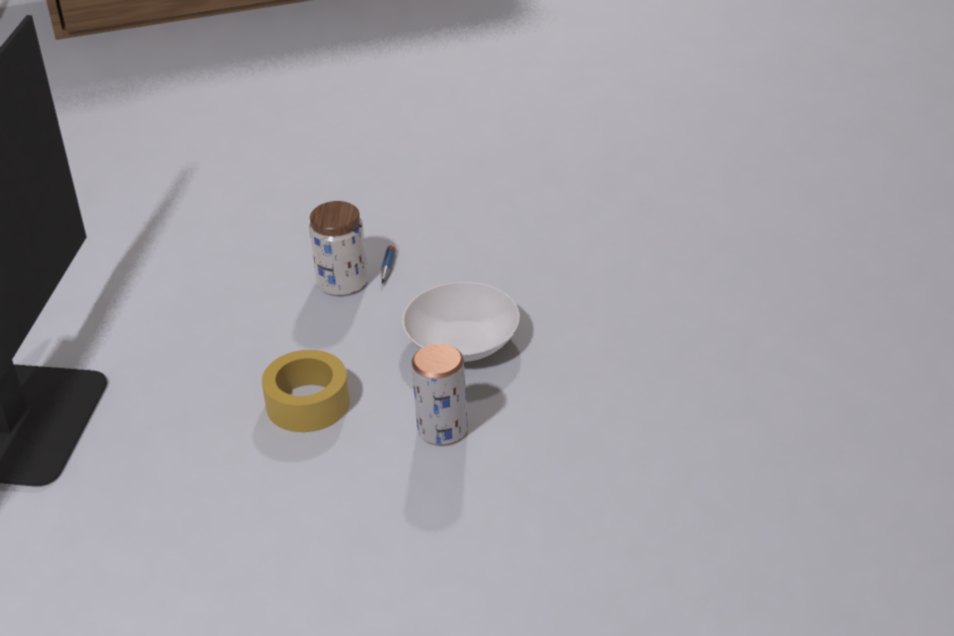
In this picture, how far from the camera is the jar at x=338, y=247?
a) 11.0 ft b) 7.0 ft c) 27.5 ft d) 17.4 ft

b)

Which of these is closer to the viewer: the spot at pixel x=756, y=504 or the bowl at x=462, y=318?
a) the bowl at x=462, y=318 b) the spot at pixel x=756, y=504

b)

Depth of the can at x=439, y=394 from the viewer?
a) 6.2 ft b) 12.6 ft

a)

